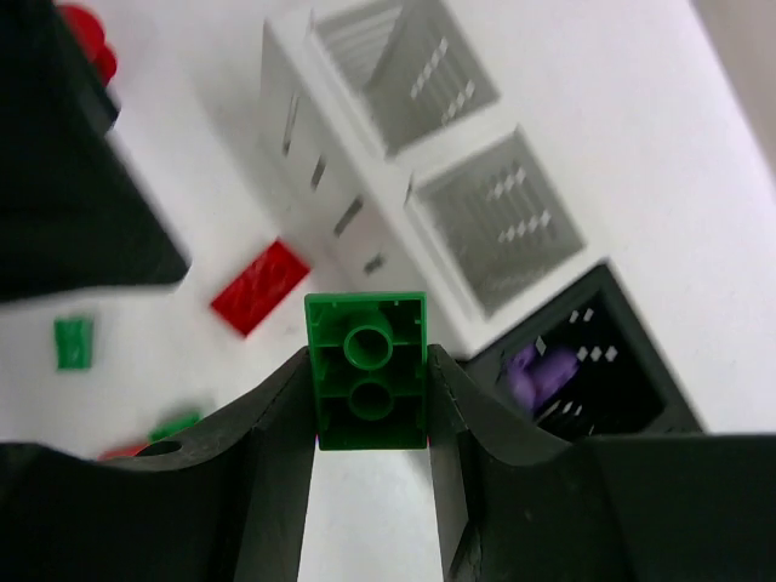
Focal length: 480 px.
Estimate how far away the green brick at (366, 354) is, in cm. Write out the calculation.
True size ≈ 4.3 cm
Opposite edges: (365, 293), (368, 447)
Size in the image = √((368 - 365)² + (447 - 293)²) = 154 px
Distance = focal length × true size / size in the image = 480 × 4.3 / 154 = 13.4 cm
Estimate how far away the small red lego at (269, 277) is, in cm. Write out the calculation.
True size ≈ 6.2 cm
Opposite edges: (226, 321), (294, 253)
Size in the image = √((294 - 226)² + (321 - 253)²) = 96 px
Distance = focal length × true size / size in the image = 480 × 6.2 / 96 = 31.0 cm
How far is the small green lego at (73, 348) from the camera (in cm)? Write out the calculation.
True size ≈ 3.1 cm
Opposite edges: (73, 318), (73, 369)
Size in the image = 369 - 318 = 51 px
Distance = focal length × true size / size in the image = 480 × 3.1 / 51 = 29.2 cm
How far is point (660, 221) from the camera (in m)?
0.446
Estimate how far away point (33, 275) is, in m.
0.114
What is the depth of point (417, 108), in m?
0.324
